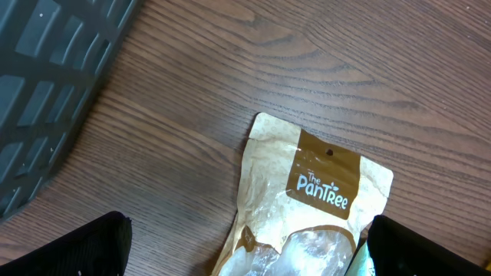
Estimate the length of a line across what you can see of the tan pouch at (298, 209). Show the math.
Physical span ≈ 12.4 cm
Endpoints: (237, 193), (363, 227)
Span in the image = sqrt((363 - 237)^2 + (227 - 193)^2) = 131 px
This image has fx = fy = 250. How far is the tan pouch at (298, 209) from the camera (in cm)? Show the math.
Distance from the camera = focal length * physical span / span in the image = 250 * 12.4 / 131 = 23.7 cm
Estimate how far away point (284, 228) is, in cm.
21.2
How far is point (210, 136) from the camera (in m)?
0.233
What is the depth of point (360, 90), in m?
0.243
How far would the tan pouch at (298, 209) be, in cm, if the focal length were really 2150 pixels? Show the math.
Distance from the camera = focal length * physical span / span in the image = 2150 * 12.4 / 131 = 203.5 cm
